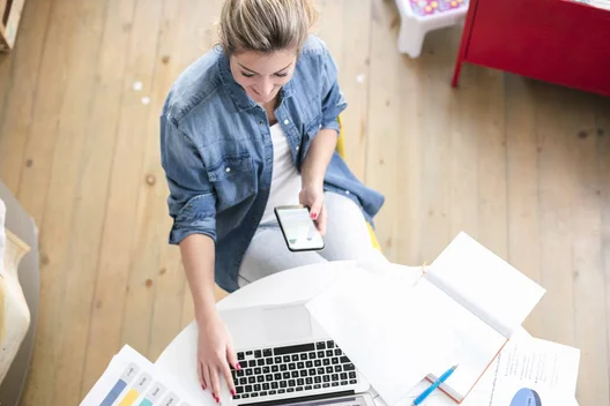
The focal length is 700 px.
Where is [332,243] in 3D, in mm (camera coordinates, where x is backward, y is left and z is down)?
(-1712, -66, 100)

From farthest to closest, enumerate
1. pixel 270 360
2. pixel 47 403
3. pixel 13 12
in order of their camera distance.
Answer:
pixel 13 12, pixel 47 403, pixel 270 360

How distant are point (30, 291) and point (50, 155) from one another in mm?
531

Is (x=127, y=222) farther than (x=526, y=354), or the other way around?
(x=127, y=222)

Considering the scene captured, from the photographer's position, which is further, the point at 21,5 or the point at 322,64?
the point at 21,5

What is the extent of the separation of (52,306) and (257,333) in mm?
1029

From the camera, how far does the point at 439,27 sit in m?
2.44

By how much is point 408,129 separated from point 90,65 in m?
1.16

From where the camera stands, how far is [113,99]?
2.49 m

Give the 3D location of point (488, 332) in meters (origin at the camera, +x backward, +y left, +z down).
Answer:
(-1.40, -0.37, 0.26)

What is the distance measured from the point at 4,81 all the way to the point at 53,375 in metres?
1.08

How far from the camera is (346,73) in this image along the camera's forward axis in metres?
2.51

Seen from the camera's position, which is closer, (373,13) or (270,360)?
(270,360)

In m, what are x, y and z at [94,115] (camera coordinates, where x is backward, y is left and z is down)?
(-2.46, 0.73, -0.30)

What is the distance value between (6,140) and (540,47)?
5.88ft

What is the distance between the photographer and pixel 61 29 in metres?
2.61

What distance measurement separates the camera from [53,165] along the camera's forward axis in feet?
7.83

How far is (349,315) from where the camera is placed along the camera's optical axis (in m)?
1.41

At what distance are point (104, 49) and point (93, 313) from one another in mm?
987

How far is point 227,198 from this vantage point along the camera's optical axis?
1.59m

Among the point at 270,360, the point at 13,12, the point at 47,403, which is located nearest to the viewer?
the point at 270,360

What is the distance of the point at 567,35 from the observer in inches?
82.6

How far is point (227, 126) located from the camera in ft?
4.89
